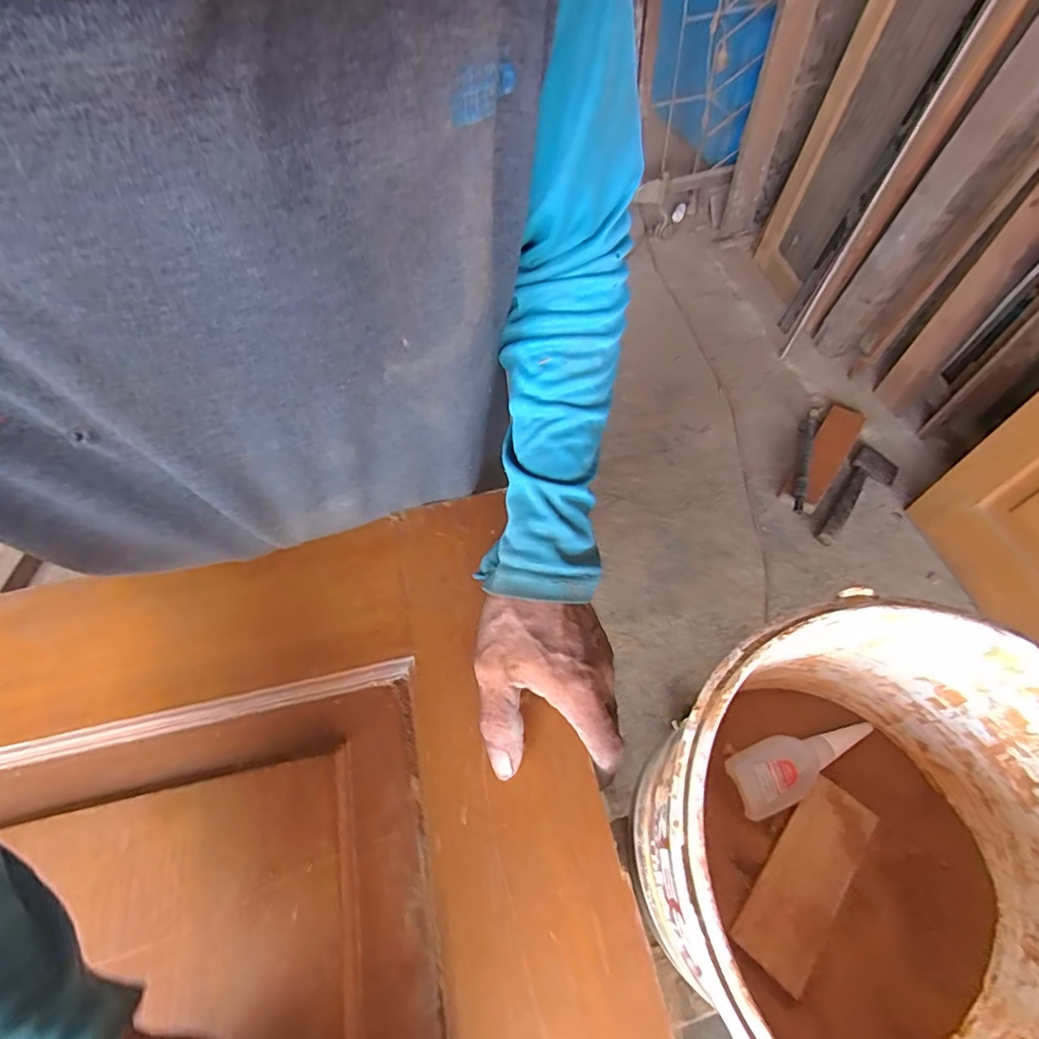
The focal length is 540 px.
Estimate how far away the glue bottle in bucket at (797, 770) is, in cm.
31.2
